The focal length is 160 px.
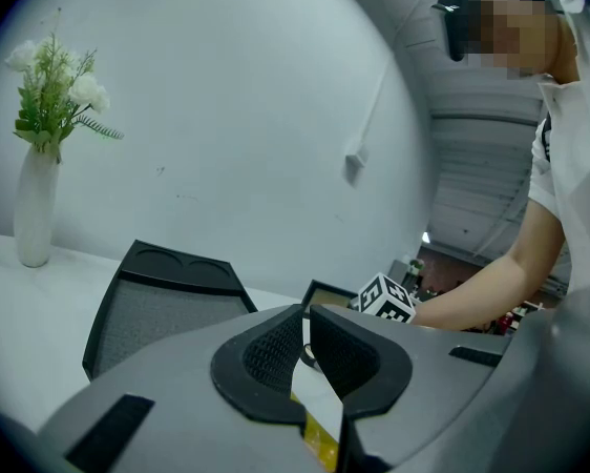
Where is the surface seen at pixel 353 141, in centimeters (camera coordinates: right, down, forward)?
(23.4, -38.6, 55.7)

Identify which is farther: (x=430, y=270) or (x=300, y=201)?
(x=430, y=270)

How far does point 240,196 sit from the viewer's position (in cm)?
39.4

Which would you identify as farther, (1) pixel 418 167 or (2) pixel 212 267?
(1) pixel 418 167

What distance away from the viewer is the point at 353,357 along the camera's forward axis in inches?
2.57

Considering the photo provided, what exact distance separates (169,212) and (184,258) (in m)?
0.119

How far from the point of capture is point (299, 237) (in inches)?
21.68

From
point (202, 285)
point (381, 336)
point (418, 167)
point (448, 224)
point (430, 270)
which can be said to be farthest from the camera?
point (430, 270)

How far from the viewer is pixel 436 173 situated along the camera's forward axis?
1.579 m

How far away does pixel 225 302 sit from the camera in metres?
0.240

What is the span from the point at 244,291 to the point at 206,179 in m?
0.264

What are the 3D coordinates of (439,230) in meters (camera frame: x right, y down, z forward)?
(3.769, -0.103, 3.256)

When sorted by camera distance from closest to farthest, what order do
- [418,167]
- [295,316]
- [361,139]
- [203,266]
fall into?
1. [295,316]
2. [203,266]
3. [361,139]
4. [418,167]

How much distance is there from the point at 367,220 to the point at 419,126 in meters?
1.077

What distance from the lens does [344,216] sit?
664mm

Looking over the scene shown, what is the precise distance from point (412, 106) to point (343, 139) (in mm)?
953

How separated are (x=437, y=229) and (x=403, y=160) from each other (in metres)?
3.815

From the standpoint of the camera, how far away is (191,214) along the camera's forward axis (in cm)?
33.7

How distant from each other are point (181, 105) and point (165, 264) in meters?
0.328

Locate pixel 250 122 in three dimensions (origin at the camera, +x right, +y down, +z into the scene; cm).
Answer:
(-11.6, -28.5, 33.9)

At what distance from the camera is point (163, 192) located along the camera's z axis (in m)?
0.286

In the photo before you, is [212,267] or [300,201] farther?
[300,201]

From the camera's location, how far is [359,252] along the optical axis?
0.841 metres
